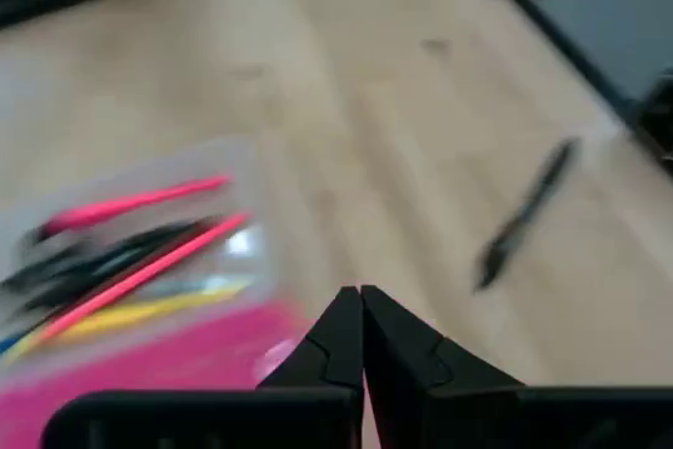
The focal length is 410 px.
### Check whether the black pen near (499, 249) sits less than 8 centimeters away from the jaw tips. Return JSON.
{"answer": false}

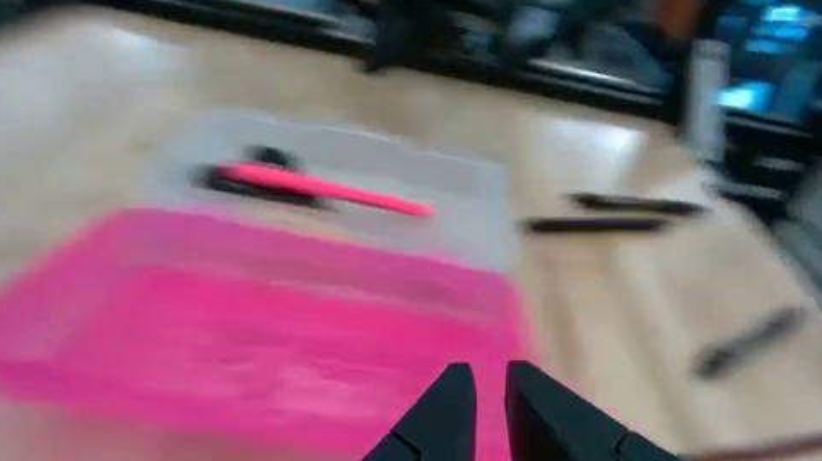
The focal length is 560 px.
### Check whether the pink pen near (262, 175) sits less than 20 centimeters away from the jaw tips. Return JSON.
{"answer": false}

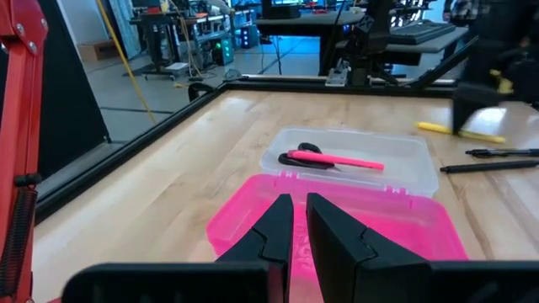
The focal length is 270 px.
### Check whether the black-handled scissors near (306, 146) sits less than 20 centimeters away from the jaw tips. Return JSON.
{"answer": false}

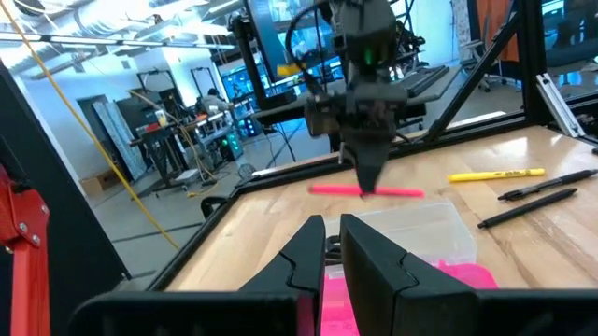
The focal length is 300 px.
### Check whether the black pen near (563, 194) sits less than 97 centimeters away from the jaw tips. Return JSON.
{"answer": true}

